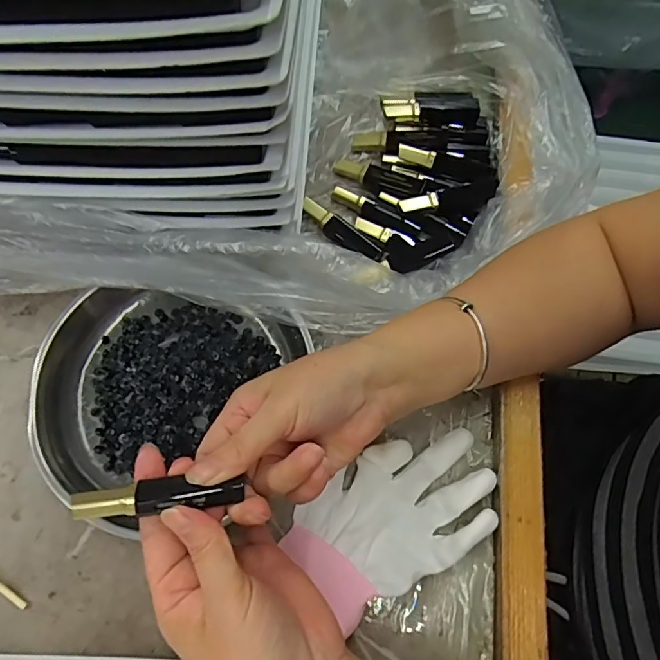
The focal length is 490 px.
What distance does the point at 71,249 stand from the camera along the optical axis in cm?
33.5

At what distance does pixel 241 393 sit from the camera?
0.954ft

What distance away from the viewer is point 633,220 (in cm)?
31.6

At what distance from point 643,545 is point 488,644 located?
12.6 cm

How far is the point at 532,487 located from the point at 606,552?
0.08 metres

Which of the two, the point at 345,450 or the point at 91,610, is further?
the point at 91,610

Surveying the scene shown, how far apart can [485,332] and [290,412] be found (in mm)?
133

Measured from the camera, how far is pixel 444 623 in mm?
328

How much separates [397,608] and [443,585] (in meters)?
0.04

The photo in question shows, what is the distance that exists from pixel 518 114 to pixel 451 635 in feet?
1.34

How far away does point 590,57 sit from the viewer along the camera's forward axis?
1.11 m

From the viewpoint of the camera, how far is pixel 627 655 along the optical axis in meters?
0.32

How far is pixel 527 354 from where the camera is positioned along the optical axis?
31.6 centimetres

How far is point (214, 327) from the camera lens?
398 millimetres

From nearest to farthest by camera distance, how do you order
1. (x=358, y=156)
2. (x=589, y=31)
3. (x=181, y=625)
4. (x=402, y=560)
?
(x=181, y=625) → (x=402, y=560) → (x=358, y=156) → (x=589, y=31)

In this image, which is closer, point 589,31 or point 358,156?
point 358,156

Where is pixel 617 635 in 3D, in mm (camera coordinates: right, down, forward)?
(192, 204, 327)

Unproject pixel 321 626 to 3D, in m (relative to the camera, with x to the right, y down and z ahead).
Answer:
(-0.004, 0.146, 0.244)

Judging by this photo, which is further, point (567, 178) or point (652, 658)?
point (567, 178)

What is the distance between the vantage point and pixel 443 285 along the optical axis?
1.276 feet

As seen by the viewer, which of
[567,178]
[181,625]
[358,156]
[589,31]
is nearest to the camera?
[181,625]

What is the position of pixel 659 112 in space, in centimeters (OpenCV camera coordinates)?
(89.8, -59.2, 133.4)

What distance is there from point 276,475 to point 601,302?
229 mm
